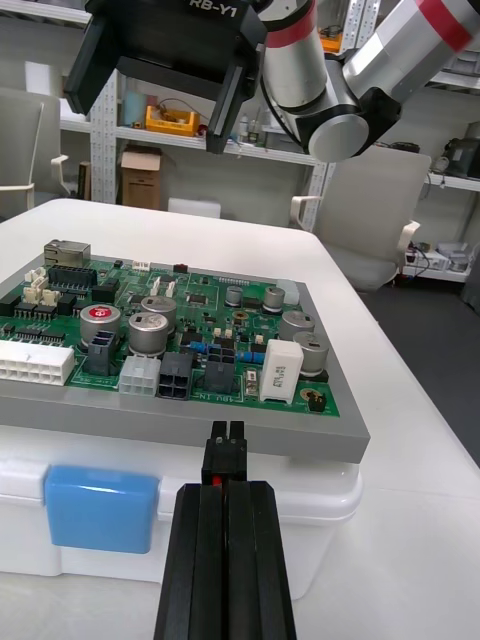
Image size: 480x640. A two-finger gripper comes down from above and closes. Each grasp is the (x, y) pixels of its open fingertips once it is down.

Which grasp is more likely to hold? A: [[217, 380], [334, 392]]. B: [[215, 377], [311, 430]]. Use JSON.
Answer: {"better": "A", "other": "slips"}

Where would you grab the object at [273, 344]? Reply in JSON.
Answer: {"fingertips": [[243, 378], [310, 391]]}

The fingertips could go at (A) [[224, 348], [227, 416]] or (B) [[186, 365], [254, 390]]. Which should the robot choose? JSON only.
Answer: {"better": "A", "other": "blocked"}

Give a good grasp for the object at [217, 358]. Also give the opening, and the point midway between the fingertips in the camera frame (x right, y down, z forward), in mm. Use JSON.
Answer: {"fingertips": [[217, 346], [226, 418]], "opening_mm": 51, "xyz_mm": [-7, 26, 170]}

